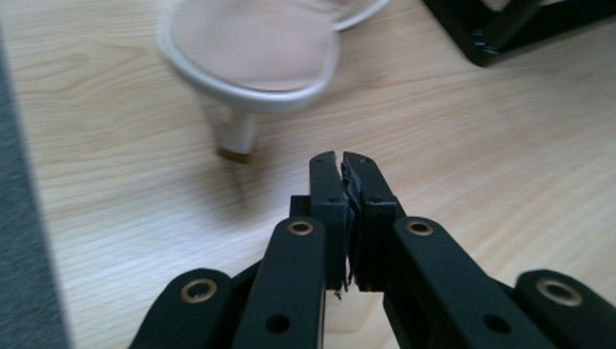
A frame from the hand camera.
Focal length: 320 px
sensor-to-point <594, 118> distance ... 22.5 cm.
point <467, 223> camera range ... 16.2 cm.
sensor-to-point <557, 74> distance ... 23.6 cm.
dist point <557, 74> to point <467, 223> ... 16.4 cm.
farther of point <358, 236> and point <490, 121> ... Point <490, 121>.
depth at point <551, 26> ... 24.0 cm.
